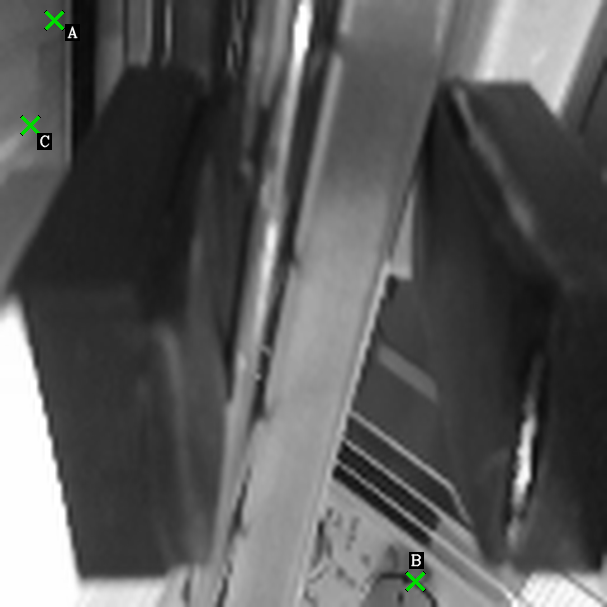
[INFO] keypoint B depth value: 10.1 in
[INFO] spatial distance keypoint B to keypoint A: 8.7 in
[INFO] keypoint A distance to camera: 8.3 in
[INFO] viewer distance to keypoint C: 8.6 in
